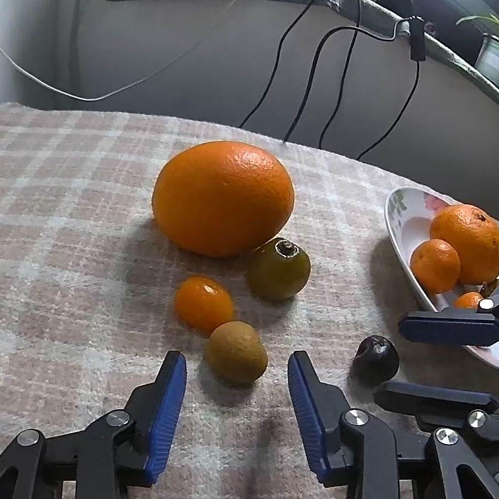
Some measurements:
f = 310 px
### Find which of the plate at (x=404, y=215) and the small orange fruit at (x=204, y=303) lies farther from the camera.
The plate

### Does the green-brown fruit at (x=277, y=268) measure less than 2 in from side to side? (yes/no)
Yes

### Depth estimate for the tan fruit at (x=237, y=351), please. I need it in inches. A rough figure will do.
Approximately 5 in

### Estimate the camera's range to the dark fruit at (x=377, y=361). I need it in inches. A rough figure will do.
Approximately 5 in

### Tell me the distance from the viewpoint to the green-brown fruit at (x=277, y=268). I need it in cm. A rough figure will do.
Approximately 15 cm

